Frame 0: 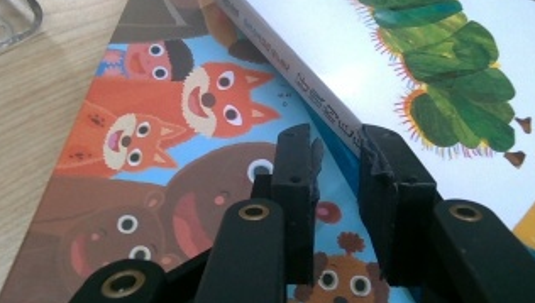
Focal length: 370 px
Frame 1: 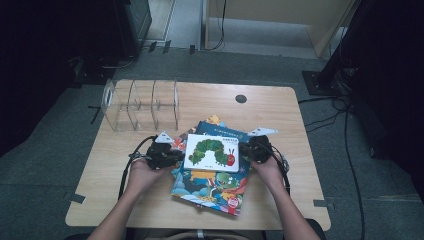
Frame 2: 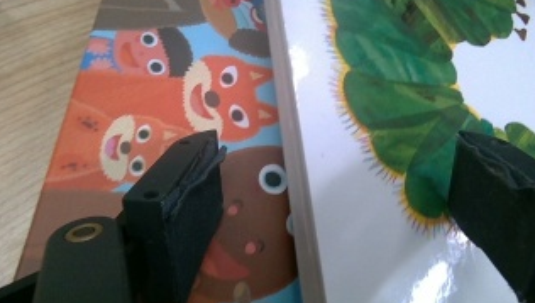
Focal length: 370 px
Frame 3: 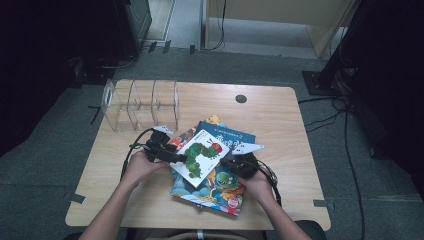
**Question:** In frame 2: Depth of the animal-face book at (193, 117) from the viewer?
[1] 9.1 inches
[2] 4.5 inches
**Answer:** 2

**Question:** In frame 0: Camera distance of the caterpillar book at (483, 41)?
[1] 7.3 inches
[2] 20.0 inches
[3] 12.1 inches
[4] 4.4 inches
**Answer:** 4

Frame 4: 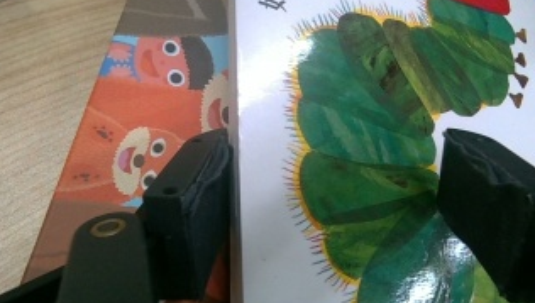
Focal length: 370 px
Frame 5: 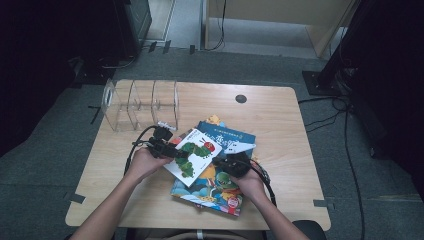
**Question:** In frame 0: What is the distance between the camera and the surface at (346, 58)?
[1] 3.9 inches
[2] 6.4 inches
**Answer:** 1

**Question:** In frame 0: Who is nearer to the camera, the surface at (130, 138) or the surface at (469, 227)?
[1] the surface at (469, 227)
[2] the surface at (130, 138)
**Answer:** 1

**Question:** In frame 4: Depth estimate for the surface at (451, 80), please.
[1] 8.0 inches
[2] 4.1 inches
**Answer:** 2

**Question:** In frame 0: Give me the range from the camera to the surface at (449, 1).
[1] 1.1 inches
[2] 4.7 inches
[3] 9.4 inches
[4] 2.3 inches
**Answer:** 2

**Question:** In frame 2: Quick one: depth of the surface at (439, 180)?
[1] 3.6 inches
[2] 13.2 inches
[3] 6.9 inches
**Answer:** 1

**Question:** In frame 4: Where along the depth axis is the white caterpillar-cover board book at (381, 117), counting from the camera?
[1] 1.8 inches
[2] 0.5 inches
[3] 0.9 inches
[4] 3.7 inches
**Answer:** 4

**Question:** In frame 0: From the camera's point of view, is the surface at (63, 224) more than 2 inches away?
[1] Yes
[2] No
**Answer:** 1

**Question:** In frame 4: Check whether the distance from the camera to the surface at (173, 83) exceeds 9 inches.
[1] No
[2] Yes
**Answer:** 1

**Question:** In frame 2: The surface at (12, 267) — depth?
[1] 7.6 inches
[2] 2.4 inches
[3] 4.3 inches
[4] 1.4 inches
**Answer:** 3

